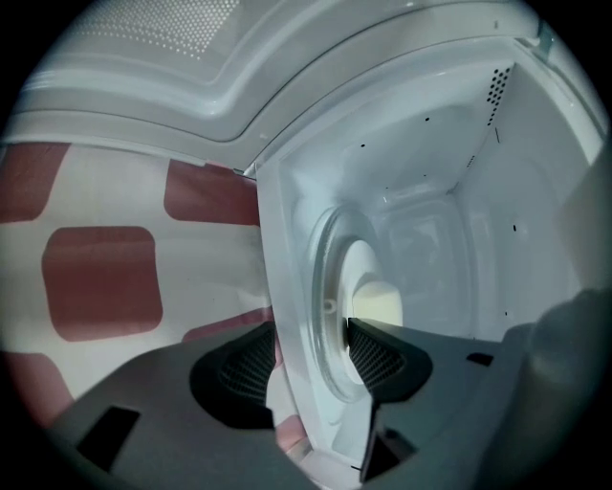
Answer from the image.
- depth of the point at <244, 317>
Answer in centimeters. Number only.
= 10.5
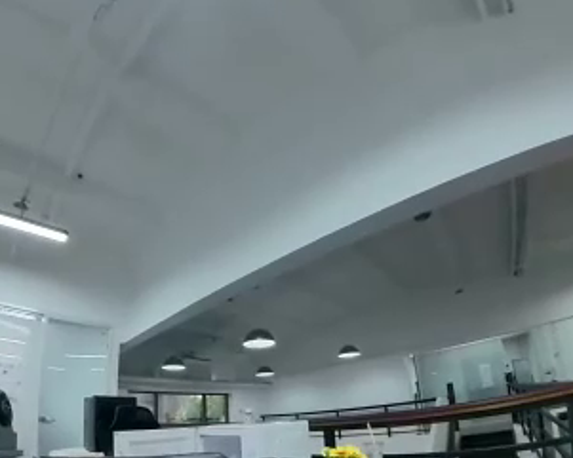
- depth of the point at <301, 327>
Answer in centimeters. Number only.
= 579.7
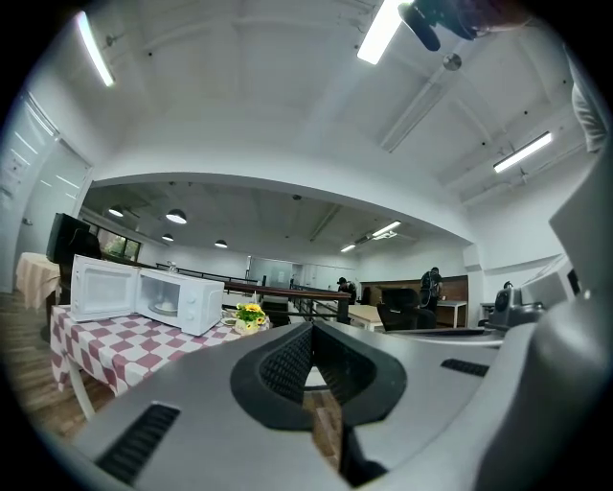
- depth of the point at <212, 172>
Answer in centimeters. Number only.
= 138.1
